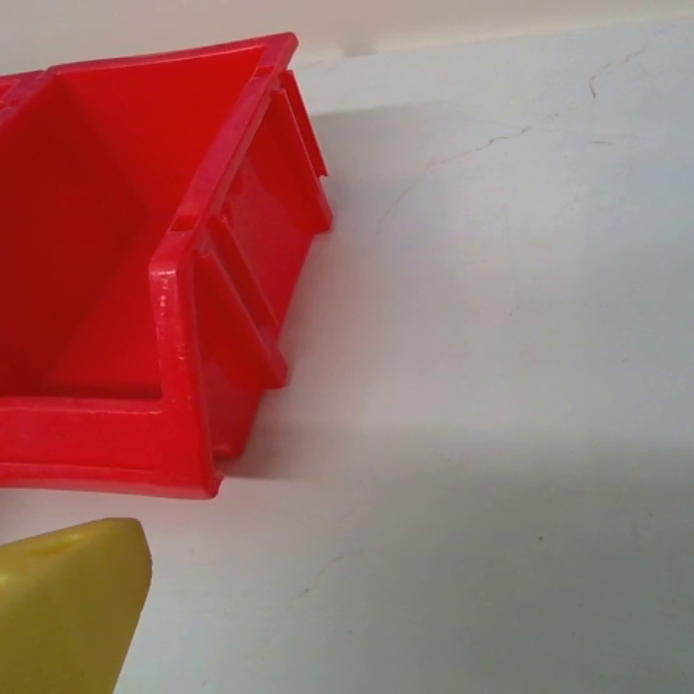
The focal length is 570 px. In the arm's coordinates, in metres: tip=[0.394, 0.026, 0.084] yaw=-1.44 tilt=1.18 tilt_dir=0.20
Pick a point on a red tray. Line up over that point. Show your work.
Red tray: pixel (145, 208)
Where the gripper would land: (471, 651)
Offset right in the image: about -0.162 m
Offset up in the image: about 0.211 m
Image right, in the arm's axes = (cos(yaw), sin(yaw)) = (cos(-1.44), sin(-1.44)) = (0.130, -0.991)
Image up, in the arm's axes = (-sin(yaw), cos(yaw)) = (0.991, 0.130)
Move = offset right * image right + offset up * image up = -0.162 * (0.130, -0.991) + 0.211 * (0.991, 0.130) = (0.188, 0.188) m
Goal = tip + move = (0.394, 0.026) + (0.188, 0.188) = (0.582, 0.214) m
Distance to move = sqrt(0.188^2 + 0.188^2) = 0.266 m
Lined up already (within 0.02 m)? 0.266 >= 0.02, so no
